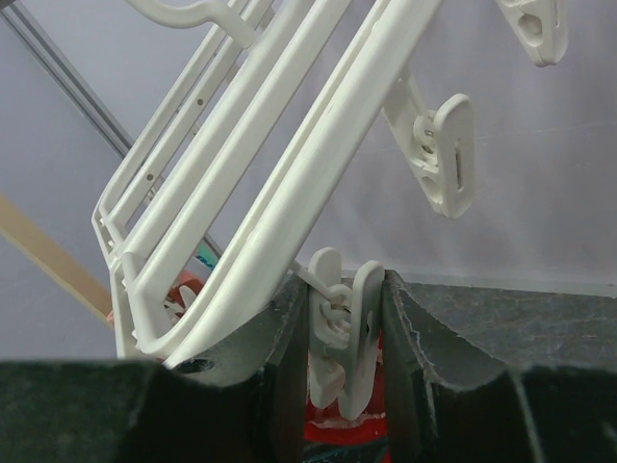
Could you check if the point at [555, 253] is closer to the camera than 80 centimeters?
yes
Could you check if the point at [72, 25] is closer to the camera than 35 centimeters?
no
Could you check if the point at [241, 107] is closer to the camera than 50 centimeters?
yes
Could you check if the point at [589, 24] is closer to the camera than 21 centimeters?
no
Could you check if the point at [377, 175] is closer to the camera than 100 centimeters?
yes
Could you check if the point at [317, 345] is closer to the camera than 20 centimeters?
yes
